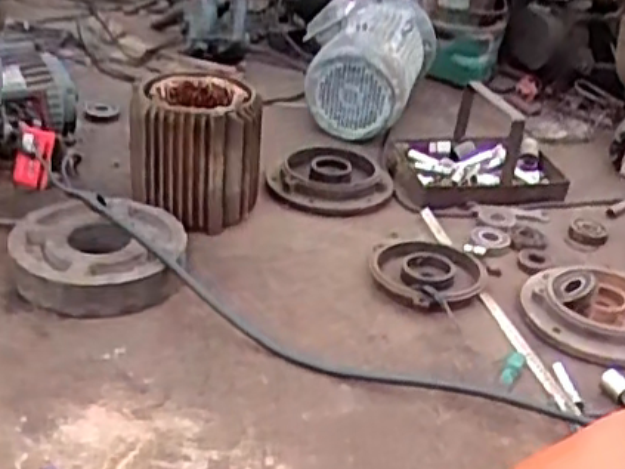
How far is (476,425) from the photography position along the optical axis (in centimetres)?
103.6

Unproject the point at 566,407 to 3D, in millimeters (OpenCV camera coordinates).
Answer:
(323, 220, 1064)

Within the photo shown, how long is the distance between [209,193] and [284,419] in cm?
41.9

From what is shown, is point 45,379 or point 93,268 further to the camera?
point 93,268

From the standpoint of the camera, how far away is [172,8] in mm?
1755

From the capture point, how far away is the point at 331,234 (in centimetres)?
135.6

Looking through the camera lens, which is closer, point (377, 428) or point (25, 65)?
point (377, 428)

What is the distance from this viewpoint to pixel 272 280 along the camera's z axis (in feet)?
4.131

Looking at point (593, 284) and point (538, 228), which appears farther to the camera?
point (538, 228)

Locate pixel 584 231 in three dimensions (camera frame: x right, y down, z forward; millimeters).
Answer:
(467, -5, 1435)

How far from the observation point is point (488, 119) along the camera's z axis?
157.4 centimetres

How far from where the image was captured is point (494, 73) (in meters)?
1.866

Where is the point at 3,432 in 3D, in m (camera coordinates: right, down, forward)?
(-0.350, 0.225, 0.990)

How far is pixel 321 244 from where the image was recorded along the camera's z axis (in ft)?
4.326

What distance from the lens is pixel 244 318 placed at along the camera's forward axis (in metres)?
1.193

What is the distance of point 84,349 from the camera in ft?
3.707

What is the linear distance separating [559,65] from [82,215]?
1.066 m

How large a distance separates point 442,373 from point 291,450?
0.237 metres

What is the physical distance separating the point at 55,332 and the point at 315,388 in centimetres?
36.0

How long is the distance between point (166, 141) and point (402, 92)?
46.8 cm

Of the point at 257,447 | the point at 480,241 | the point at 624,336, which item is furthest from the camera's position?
the point at 480,241

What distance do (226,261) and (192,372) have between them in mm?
253

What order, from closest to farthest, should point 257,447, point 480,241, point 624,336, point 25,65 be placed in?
point 257,447
point 624,336
point 480,241
point 25,65
